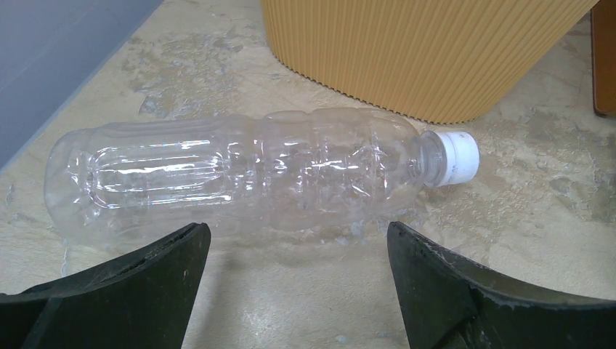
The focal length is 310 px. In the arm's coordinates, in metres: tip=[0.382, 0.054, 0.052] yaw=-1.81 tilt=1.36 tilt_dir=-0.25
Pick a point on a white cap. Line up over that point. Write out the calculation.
White cap: at (459, 158)
Where the gripper would land: (297, 252)
Error right in the picture: about 0.086 m
Error up in the picture: about 0.037 m
Picture right, in the arm's axes = (cos(yaw), sin(yaw)) = (cos(-1.81), sin(-1.81)) = (-0.237, -0.972)
Picture up, in the arm's axes = (-sin(yaw), cos(yaw)) = (0.972, -0.237)
Move = error right * picture right + error up * picture up = 0.086 * (-0.237, -0.972) + 0.037 * (0.972, -0.237) = (0.016, -0.092) m
Goal = tip + move = (0.382, 0.054) + (0.016, -0.092) = (0.398, -0.038) m
Length of the move = sqrt(0.016^2 + (-0.092)^2) = 0.093 m
Already lined up (within 0.02 m)? 0.093 >= 0.02, so no
